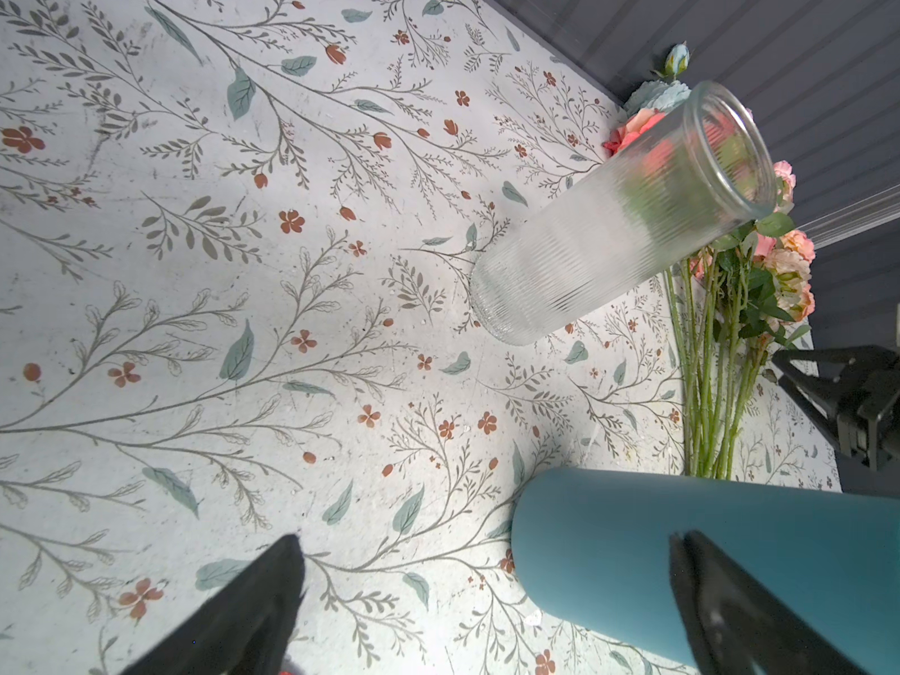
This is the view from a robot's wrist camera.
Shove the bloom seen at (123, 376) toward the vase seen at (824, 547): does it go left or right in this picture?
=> right
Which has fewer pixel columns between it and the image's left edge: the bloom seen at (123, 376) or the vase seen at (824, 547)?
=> the bloom
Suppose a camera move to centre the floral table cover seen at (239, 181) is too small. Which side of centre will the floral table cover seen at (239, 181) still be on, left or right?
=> left
